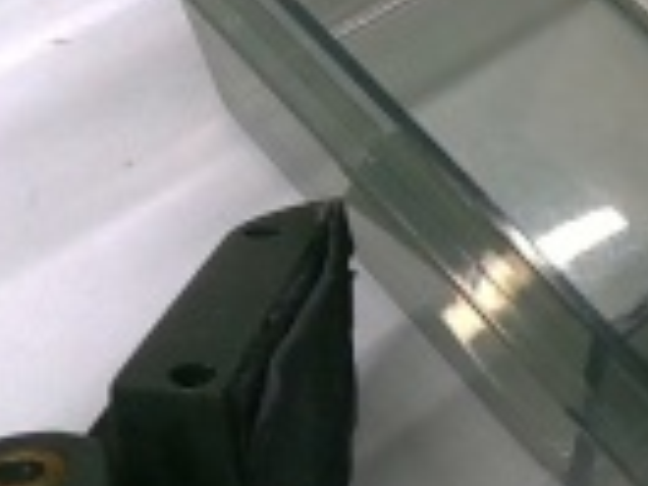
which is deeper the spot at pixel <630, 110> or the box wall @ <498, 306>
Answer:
spot at pixel <630, 110>
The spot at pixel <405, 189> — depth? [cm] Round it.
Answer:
8
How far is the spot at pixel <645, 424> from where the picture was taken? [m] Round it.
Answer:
0.06
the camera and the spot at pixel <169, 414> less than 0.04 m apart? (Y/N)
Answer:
N.
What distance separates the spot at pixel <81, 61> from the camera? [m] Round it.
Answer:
0.14
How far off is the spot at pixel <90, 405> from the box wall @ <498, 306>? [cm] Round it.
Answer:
5
